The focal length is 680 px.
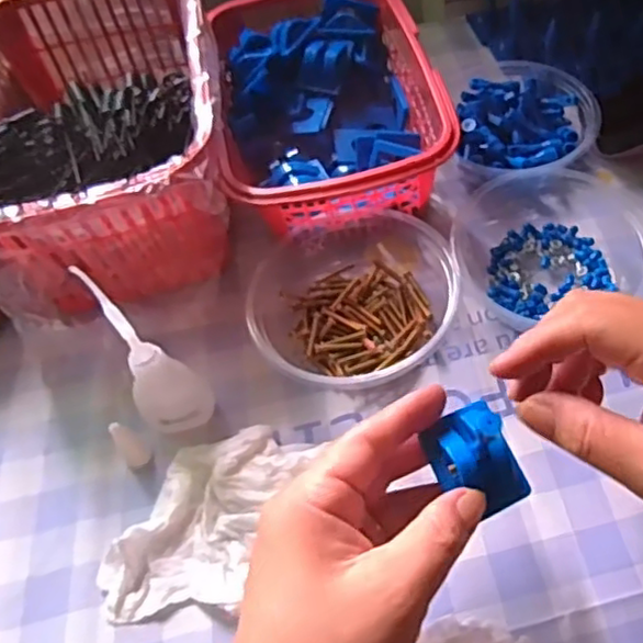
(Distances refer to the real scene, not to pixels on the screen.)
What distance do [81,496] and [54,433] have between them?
45mm

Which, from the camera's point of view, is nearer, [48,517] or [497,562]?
[497,562]

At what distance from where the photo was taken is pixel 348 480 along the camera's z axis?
0.903 ft

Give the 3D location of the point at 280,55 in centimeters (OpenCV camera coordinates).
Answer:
(-2.9, -19.4, 48.5)

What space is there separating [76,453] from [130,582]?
8.0 centimetres

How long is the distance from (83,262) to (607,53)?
15.98 inches

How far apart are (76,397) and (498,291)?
0.819 ft

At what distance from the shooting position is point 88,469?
1.321 feet

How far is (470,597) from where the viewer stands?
0.330m

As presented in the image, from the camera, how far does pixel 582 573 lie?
325mm

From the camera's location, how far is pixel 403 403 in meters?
0.294

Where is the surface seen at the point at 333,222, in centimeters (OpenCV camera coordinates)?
(0.9, -6.2, 42.0)

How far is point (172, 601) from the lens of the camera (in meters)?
0.356

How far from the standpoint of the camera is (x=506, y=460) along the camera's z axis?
293 millimetres

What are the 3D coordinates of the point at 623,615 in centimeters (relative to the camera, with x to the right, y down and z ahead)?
(13.7, 13.0, 31.3)

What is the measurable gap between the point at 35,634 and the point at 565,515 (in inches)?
9.85

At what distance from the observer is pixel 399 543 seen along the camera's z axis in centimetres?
26.2

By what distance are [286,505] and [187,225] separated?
0.635 feet

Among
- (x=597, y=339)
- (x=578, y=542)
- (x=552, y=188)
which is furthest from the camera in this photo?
(x=552, y=188)

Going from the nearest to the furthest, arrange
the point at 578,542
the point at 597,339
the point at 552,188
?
the point at 597,339 → the point at 578,542 → the point at 552,188

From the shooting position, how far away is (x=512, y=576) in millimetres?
332

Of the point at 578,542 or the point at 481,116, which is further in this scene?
the point at 481,116

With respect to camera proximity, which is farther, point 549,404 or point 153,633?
point 153,633
